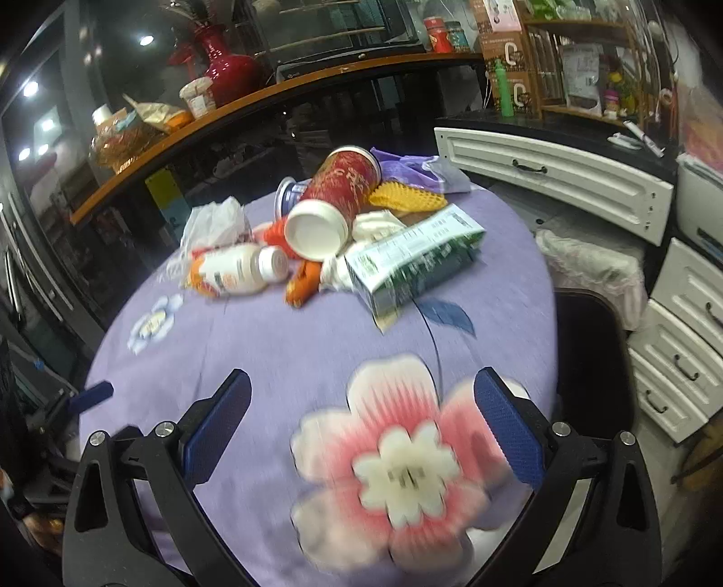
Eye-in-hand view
The spot at (213, 420) nearer to the lens than the spot at (457, 84)? yes
Which one is closer up, the spot at (443, 353) or the spot at (182, 166)? Reply in plain English. The spot at (443, 353) is closest.
Give the 3D distance separating the spot at (359, 308) and the spot at (443, 353). Report lengths in centimeters. Reply in plain English. They're about 9.3 cm apart.
Estimate depth: the spot at (202, 310). Report lengths in centimeters. Reply in plain English. The depth is 33.7 cm.
farther from camera: the spot at (397, 467) than the spot at (359, 308)? no
